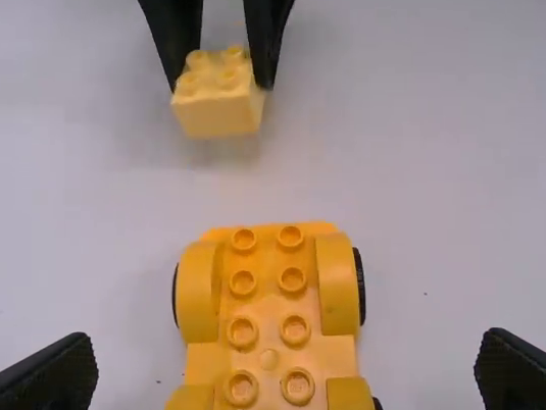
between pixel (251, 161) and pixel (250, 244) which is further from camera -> Pixel (251, 161)
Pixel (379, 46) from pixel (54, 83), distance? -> 195 millimetres
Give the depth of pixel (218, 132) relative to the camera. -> 169 millimetres
